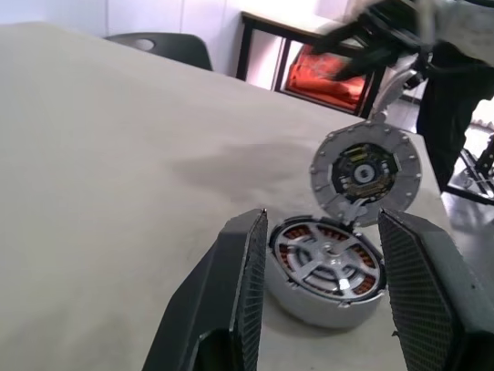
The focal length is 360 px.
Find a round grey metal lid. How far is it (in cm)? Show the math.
Pixel: (365, 170)
Endpoints: (314, 191), (417, 156)
Size in the image = sqrt((417 - 314)**2 + (191 - 156)**2) = 109 px
Real size ~ 8.1 cm
Depth = focal length * real size / size in the image = 360 * 8.1 / 109 = 26.8 cm
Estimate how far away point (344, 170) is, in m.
0.275
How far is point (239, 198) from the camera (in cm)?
34.8
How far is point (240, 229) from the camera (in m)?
0.083
